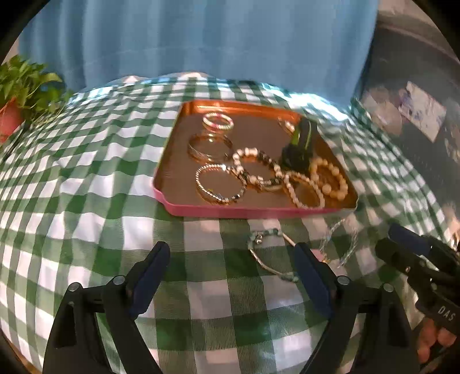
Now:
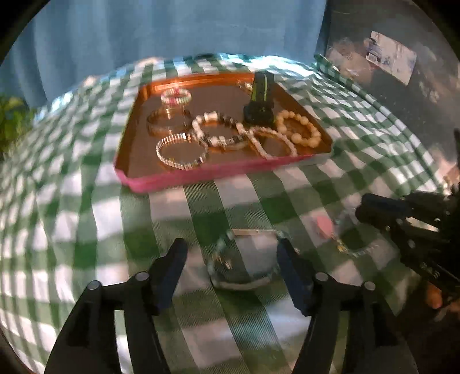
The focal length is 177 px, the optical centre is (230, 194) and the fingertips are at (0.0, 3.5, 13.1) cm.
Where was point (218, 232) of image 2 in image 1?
[245, 269]
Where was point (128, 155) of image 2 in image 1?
[166, 172]
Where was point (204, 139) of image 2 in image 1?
[242, 174]
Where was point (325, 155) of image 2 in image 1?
[349, 210]
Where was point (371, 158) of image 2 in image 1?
[389, 215]
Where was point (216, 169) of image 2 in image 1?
[251, 209]
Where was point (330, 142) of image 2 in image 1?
[355, 197]
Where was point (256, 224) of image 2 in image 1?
[279, 268]
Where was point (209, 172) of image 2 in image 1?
[244, 210]
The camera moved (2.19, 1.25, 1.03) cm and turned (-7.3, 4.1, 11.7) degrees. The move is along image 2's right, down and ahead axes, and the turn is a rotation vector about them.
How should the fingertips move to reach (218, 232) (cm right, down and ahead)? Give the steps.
Same point in image 1: (245, 269)
Lens distortion: too large to triangulate
Depth ≈ 13.2 cm
Right of the camera = (x − centre x) × depth ÷ focal length = (218 − 230) × 13.2 ÷ 177 = -0.9 cm
Down from the camera = (y − centre y) × depth ÷ focal length = (232 − 194) × 13.2 ÷ 177 = 2.8 cm
Offset = (right, down, depth) − fingertips = (-0.9, 2.8, 13.2) − (0.0, 3.5, 13.1) = (-0.9, -0.7, 0.1) cm
Is that point where the fingertips would close? yes
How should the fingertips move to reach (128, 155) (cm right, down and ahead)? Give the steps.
Same point in image 1: (166, 172)
Lens distortion: too large to triangulate
Depth ≈ 16.7 cm
Right of the camera ≈ -11.1 cm
Down from the camera ≈ -4.2 cm
Offset = (right, down, depth) − fingertips = (-11.1, -4.2, 16.7) − (0.0, 3.5, 13.1) = (-11.1, -7.7, 3.6) cm
Is that point where the fingertips would close? no
